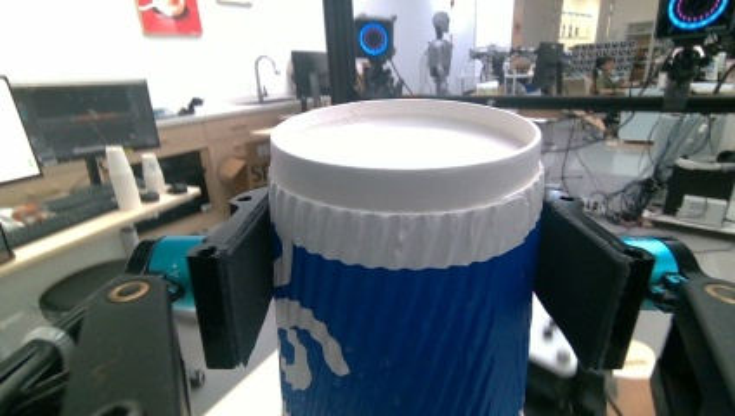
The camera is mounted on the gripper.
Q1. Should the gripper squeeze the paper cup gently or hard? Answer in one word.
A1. Gently

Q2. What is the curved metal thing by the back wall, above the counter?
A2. A sink faucet

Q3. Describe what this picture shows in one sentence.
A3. A robot gripper with black fingers holds an upside-down blue and white paper cup in a cluttered lab with monitors, desks and cables in the background.

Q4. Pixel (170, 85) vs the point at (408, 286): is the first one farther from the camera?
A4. yes

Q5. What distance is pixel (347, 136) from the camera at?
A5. 0.3 feet

